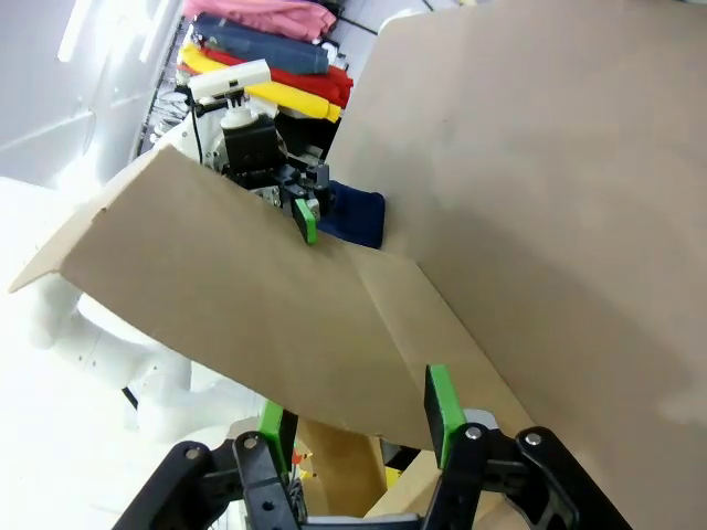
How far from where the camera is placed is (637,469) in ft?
0.495

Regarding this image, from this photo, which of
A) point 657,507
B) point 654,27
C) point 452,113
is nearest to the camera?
point 657,507

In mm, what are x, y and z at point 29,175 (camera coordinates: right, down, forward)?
(-2487, -755, 2270)

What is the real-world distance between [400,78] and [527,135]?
0.325 m

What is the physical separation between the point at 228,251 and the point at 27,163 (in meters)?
3.183

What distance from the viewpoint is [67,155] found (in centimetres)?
291.2

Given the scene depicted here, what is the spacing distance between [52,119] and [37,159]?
1.131 feet

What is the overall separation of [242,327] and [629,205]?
0.733 ft

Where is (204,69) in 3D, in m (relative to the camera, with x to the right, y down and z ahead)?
(-0.626, -0.857, 1.445)

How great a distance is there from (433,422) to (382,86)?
0.604 m

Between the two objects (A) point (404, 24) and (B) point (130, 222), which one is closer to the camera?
(B) point (130, 222)

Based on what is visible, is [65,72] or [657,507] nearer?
[657,507]

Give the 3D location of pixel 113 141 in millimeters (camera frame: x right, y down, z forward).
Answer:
(-2946, -1611, 4092)

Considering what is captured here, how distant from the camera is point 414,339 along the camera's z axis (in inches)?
10.19

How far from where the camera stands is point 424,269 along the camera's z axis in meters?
0.389

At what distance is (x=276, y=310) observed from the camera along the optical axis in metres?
0.199

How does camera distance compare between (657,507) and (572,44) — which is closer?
(657,507)

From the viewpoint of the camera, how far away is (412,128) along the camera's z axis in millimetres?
484

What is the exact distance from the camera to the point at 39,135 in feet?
7.324

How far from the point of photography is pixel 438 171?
1.340 feet

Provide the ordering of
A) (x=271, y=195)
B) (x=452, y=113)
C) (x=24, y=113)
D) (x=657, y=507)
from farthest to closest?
1. (x=24, y=113)
2. (x=452, y=113)
3. (x=271, y=195)
4. (x=657, y=507)

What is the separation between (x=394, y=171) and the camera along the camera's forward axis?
501 millimetres

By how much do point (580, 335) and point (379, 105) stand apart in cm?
50.8
